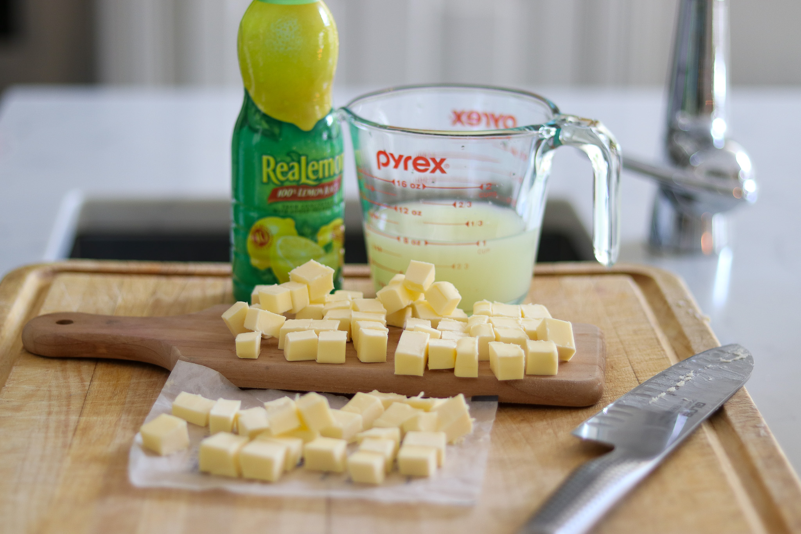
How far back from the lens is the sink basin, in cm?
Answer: 93.2 cm
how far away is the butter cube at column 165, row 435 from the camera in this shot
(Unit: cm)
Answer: 57.0 cm
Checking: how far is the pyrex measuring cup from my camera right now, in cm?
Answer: 68.7 cm
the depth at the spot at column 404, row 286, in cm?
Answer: 65.8 cm
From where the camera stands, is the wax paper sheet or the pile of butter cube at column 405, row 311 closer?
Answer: The wax paper sheet
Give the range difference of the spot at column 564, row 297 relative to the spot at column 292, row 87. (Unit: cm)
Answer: 10.2 cm
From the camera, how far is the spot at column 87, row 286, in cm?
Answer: 75.0 cm
